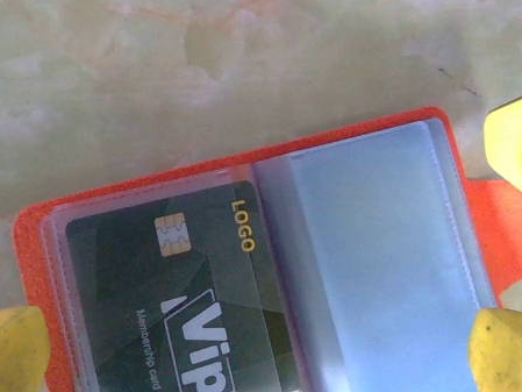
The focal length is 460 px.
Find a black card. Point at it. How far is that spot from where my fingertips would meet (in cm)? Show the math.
Where the fingertips would meet: pixel (257, 303), depth ~ 9.5 cm
Black card: pixel (191, 358), depth ~ 12.7 cm
Forward = object depth - fingertip depth = 12.7 - 9.5 = 3.2 cm
Right of the fingertips ~ -1.8 cm
Down from the fingertips ~ 2.6 cm
Straight-line distance = sqrt(forward**2 + right**2 + down**2) = sqrt(3.2**2 + (-1.8)**2 + 2.6**2) = 4.5 cm
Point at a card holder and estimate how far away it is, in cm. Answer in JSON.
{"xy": [351, 303], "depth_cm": 14.0}
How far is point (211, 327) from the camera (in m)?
0.130
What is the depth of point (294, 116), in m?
0.158
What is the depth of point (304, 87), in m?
0.160
